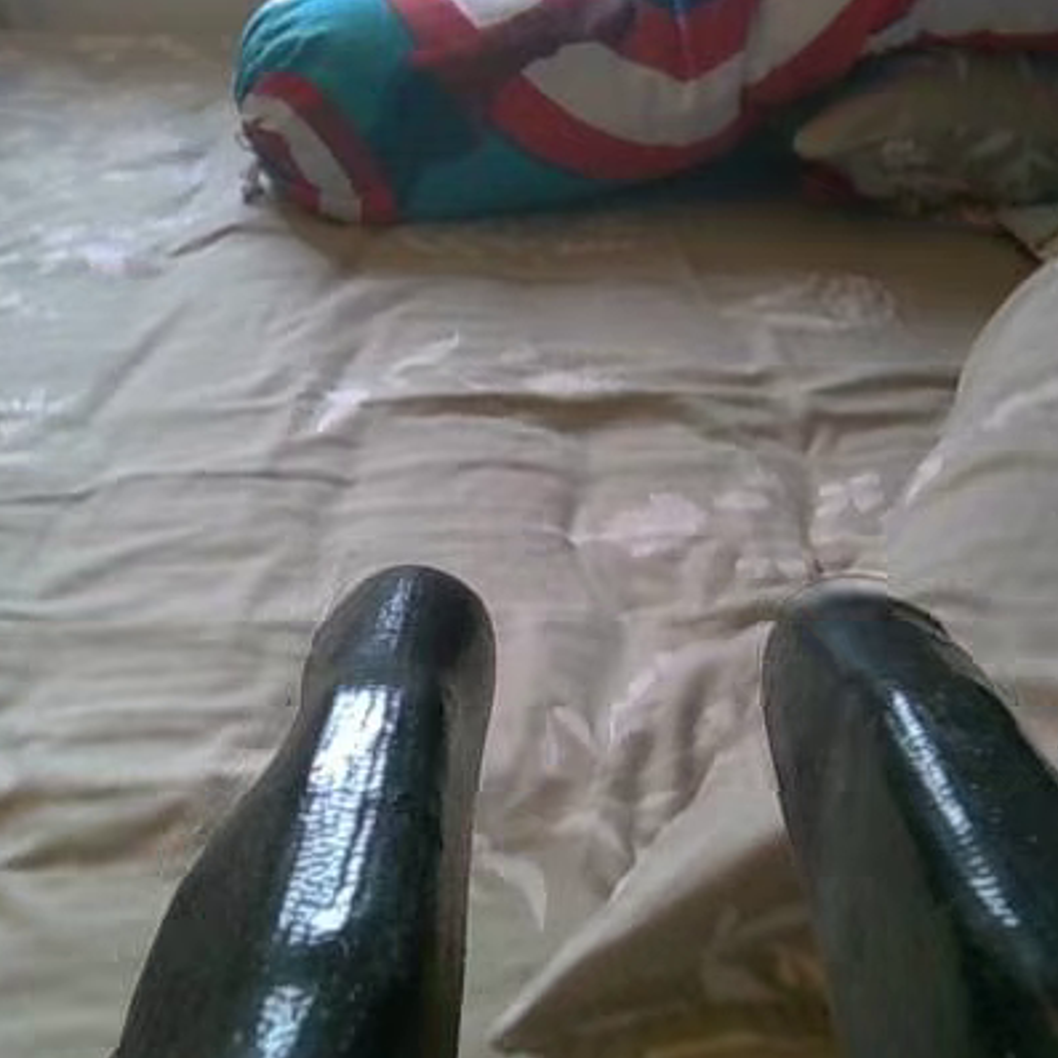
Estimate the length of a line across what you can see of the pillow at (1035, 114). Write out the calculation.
Actual size ≈ 11.5 cm
Opposite edges: (1034, 57), (1038, 201)
Size in the image = √((1038 − 1034)² + (201 − 57)²) = 144 px
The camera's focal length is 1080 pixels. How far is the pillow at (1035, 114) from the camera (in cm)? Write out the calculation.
Distance = focal length × actual size ÷ size in the image = 1080 × 11.5 ÷ 144 = 86.2 cm
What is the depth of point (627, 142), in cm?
88.0
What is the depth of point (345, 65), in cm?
83.0
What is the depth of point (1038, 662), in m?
0.375
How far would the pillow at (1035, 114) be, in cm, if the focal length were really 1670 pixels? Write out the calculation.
Distance = focal length × actual size ÷ size in the image = 1670 × 11.5 ÷ 144 = 133.4 cm
